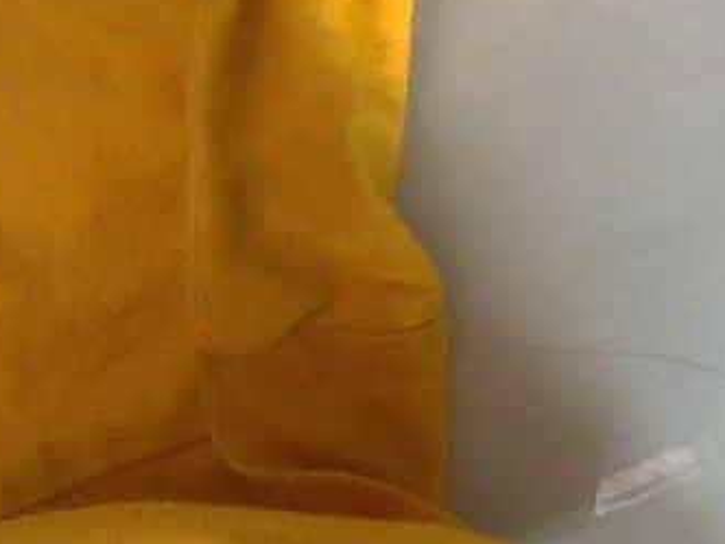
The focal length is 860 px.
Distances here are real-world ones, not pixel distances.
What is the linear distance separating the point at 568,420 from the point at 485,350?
19 millimetres

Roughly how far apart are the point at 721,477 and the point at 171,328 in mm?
99

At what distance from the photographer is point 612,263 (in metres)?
0.140

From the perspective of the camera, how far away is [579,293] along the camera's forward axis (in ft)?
0.464

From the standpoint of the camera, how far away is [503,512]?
5.98 inches

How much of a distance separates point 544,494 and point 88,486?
3.33 inches

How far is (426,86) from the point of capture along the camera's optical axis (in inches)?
5.54

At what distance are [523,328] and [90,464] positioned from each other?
0.273 ft

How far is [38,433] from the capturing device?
160mm

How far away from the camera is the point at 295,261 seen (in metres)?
0.138

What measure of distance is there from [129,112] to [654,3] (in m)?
0.084

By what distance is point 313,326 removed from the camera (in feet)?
0.460

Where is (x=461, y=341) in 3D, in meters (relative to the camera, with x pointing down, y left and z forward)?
(0.012, -0.017, 0.147)

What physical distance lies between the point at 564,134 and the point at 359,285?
4.0cm

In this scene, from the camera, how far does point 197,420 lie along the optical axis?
0.152m

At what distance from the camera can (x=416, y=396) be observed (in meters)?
0.139

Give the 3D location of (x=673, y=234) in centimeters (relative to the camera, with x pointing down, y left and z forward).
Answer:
(-0.6, -5.0, 13.6)

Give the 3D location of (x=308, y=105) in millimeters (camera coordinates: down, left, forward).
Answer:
(-24, 8, 131)
